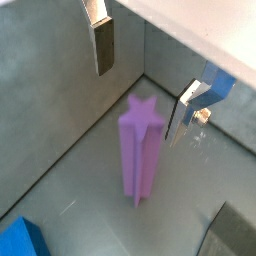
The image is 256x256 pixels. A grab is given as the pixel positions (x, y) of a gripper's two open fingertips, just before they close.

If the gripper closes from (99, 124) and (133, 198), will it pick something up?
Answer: No

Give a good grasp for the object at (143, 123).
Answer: [[112, 133], [168, 140]]

